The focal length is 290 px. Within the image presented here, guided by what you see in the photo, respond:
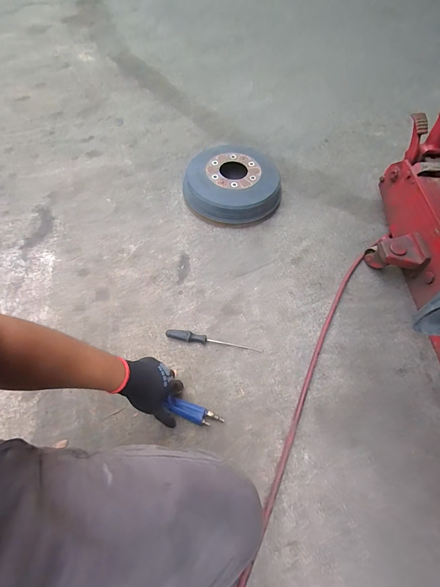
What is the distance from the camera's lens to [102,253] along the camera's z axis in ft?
2.816

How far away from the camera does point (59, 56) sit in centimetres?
152.8

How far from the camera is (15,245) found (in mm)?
864

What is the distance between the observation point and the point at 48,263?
0.835 metres

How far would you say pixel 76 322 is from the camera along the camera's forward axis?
0.748 meters

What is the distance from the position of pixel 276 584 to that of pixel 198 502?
0.308m

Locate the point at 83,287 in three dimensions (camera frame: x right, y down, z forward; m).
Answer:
(-0.383, -0.017, 0.801)

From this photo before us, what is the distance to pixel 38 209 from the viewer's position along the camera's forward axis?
0.952m

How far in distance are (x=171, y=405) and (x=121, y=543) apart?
11.84 inches

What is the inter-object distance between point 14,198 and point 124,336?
67.5 cm

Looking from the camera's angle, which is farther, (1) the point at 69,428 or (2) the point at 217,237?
(2) the point at 217,237

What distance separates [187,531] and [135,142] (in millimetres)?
1221

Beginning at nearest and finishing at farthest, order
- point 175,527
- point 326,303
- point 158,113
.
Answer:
point 175,527, point 326,303, point 158,113

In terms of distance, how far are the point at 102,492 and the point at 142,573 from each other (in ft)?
0.301

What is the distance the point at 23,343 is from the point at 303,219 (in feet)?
2.784

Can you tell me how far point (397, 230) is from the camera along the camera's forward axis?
849 millimetres

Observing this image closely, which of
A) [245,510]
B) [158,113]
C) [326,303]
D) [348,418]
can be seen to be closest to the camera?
[245,510]

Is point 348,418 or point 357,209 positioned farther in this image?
point 357,209

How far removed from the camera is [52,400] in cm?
64.8

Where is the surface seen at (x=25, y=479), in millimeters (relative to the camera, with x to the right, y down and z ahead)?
(-205, 196, 301)

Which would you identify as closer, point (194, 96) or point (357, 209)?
point (357, 209)

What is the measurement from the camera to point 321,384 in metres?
0.681

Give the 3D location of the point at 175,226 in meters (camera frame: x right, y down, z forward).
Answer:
(-0.144, -0.215, 0.922)
